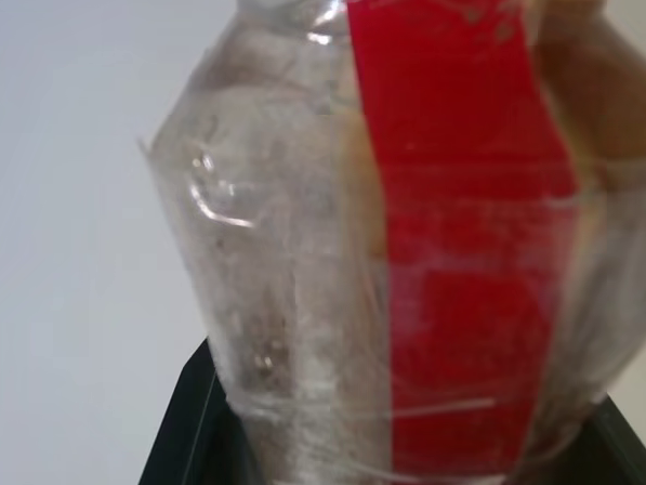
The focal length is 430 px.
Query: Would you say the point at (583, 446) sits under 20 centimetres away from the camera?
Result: yes
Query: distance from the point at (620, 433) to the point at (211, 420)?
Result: 6.4 centimetres
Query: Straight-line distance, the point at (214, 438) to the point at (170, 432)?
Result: 0.7 centimetres
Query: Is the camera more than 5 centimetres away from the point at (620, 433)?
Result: yes
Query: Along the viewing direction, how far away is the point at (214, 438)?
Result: 6.4 centimetres
